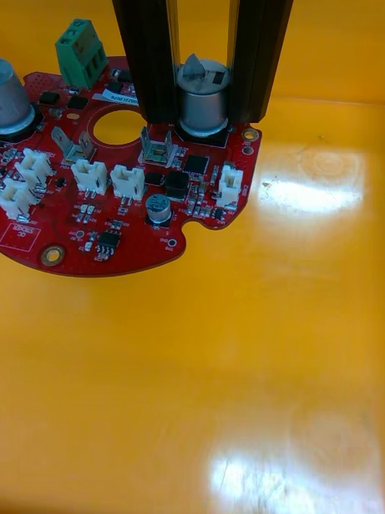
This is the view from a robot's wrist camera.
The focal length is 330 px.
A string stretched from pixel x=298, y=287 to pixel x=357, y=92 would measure 0.150 m.
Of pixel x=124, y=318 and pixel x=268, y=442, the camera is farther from pixel x=124, y=318.
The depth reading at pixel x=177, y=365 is 0.159 m.
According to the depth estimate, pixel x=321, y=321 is 0.165 m from the camera.
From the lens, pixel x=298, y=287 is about 0.173 m away.
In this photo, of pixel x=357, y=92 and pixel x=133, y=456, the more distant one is pixel x=357, y=92.
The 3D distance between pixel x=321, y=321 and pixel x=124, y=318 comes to 0.102 m.
